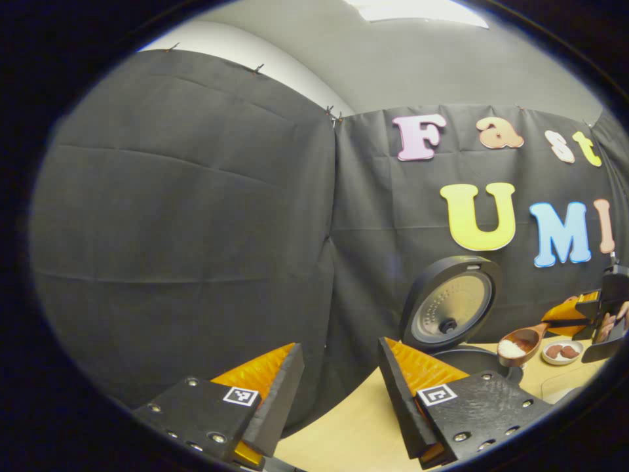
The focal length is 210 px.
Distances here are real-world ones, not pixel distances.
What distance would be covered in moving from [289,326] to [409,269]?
0.559 meters

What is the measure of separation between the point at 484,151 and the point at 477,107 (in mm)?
418

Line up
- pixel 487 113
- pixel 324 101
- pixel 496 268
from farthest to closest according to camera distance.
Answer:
pixel 324 101
pixel 487 113
pixel 496 268

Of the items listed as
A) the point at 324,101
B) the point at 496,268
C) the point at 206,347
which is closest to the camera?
the point at 496,268

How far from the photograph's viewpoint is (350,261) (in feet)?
3.087

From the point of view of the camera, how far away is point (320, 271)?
930mm

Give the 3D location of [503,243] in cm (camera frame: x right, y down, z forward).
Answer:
(74.0, 3.4, 57.4)

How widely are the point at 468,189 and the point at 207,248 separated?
103.7 cm

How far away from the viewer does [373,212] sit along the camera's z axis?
3.056 ft

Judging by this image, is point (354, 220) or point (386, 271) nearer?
point (386, 271)

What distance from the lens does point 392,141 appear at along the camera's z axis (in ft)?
3.150

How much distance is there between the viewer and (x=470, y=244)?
664 mm

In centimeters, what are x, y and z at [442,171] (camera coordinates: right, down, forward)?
(58.4, -34.5, 79.2)

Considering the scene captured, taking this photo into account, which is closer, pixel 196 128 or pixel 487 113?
pixel 196 128

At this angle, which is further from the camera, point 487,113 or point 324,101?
point 324,101

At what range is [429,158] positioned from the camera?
840mm

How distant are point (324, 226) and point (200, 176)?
24.35 inches

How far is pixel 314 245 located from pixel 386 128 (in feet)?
2.777

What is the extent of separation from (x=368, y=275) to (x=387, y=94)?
2.899 metres

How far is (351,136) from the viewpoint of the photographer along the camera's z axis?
3.640 ft

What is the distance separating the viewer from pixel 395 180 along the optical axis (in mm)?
913

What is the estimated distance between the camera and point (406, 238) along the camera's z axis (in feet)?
2.715

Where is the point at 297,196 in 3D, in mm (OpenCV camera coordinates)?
(-76, -194, 905)
